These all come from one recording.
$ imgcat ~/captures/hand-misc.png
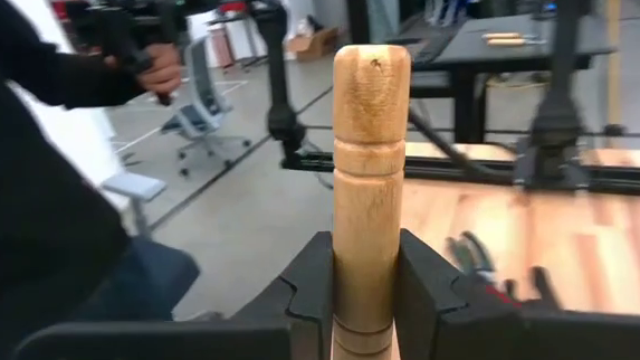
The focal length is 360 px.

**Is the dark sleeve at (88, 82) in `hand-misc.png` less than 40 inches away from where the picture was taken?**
yes

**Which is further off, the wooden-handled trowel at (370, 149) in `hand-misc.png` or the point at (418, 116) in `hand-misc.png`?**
the point at (418, 116) in `hand-misc.png`

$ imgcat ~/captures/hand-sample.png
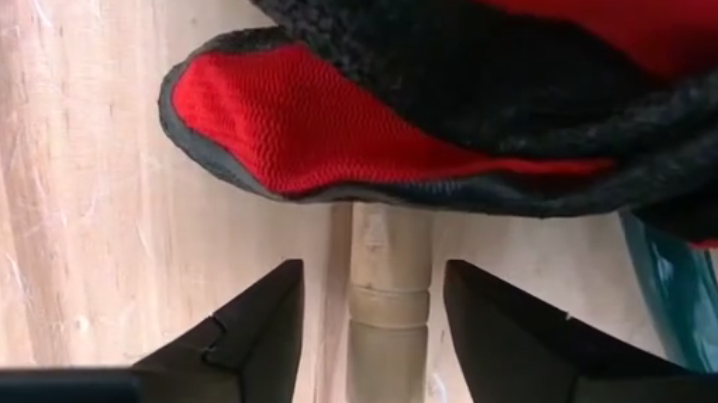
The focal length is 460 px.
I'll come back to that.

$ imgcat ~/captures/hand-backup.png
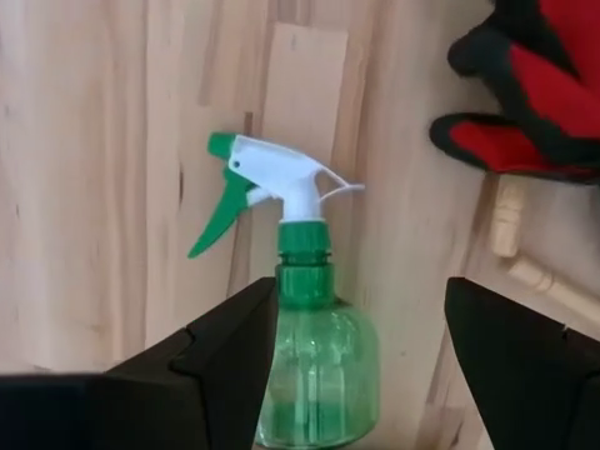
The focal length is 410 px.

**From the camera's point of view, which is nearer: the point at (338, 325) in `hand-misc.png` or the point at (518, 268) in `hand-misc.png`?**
the point at (338, 325) in `hand-misc.png`

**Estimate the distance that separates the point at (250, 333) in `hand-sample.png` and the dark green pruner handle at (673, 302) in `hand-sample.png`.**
3.8 inches

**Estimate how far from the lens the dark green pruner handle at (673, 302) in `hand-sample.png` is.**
4.2 inches

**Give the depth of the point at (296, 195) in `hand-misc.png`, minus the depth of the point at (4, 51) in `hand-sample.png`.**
93.2 inches

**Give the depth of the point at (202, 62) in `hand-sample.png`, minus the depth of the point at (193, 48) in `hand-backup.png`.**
-6.5 inches

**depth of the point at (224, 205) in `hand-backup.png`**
9.3 inches

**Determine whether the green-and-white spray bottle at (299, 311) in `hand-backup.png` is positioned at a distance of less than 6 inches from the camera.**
no

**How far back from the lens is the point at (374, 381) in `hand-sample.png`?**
3.8 inches

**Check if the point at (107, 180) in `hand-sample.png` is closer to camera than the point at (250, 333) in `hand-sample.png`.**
no

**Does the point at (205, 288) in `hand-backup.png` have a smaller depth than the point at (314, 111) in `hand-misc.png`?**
yes

